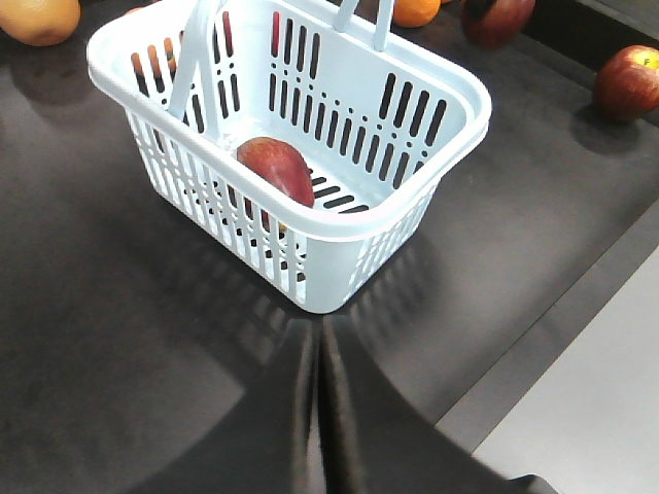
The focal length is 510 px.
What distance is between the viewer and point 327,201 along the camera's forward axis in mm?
485

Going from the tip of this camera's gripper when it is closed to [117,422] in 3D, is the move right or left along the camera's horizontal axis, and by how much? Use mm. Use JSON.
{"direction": "left", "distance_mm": 136}

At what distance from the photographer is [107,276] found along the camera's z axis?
41.9 cm

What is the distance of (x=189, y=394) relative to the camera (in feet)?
1.182

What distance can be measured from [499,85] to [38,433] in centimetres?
58.7

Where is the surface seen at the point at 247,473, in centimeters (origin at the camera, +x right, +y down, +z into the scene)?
(-0.9, 2.9, 6.0)

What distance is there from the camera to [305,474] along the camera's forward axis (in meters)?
0.063

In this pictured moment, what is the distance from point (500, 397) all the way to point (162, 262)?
0.285m

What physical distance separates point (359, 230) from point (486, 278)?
0.664 ft

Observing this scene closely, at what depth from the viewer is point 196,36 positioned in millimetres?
277

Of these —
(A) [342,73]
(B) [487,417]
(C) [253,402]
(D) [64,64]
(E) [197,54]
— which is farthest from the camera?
(D) [64,64]

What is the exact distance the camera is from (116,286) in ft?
1.356

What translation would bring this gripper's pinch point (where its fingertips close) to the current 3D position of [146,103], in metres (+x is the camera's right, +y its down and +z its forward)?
(-0.114, -0.111, 0.213)

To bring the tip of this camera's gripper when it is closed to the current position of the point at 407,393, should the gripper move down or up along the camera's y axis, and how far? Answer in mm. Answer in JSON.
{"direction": "down", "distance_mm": 93}

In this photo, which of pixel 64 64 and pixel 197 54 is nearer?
pixel 197 54

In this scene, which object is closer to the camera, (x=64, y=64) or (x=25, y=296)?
(x=25, y=296)

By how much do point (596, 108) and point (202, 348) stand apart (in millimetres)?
528

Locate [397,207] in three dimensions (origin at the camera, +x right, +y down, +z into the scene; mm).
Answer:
(46, -11, 297)

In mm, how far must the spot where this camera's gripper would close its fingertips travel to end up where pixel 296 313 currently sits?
293

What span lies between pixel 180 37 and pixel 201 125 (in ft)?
0.305

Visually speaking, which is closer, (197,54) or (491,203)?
(197,54)

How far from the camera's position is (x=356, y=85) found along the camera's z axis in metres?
0.439

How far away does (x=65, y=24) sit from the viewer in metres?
0.588

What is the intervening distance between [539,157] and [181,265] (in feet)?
1.266

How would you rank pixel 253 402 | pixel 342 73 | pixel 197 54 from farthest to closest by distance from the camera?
1. pixel 342 73
2. pixel 197 54
3. pixel 253 402

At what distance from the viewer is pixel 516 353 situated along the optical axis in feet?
1.259

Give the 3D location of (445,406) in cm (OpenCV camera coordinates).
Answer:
(9.1, 13.0, 37.0)
